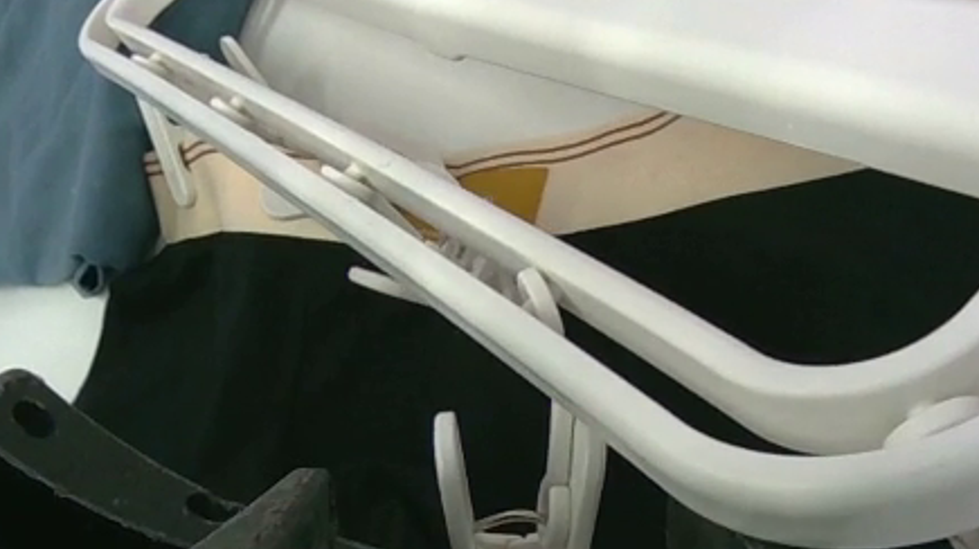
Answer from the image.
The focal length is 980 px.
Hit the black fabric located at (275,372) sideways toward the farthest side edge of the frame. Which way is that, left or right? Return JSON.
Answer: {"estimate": "right"}
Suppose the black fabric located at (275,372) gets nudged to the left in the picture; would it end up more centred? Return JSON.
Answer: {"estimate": "no"}
